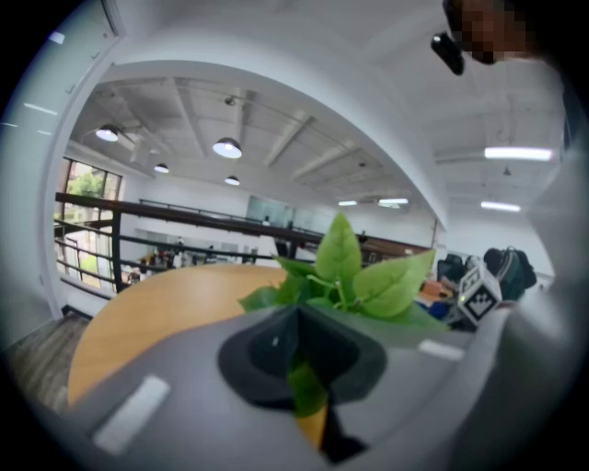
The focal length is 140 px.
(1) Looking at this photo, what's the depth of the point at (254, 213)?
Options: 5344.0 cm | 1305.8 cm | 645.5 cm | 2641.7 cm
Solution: 645.5 cm
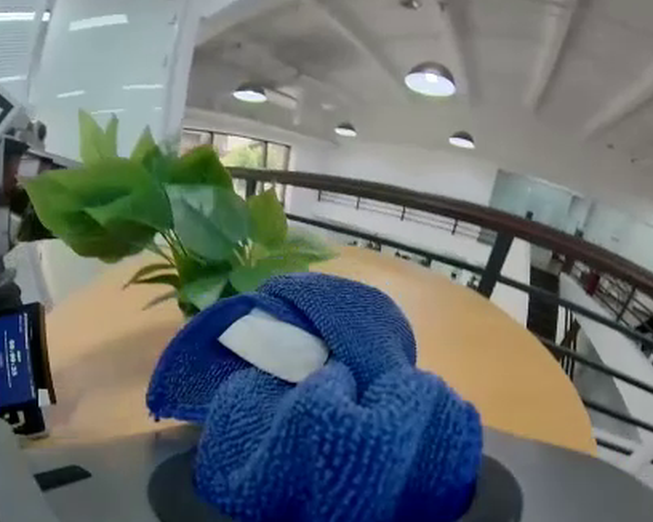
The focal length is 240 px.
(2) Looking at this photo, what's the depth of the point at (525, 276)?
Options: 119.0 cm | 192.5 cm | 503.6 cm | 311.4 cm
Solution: 311.4 cm
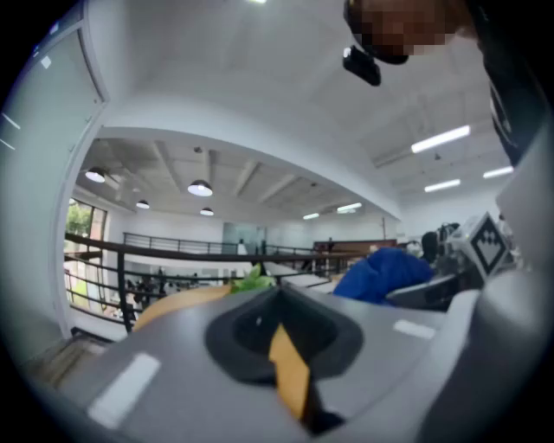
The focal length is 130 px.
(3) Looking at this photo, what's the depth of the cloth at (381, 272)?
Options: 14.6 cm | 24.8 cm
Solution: 14.6 cm
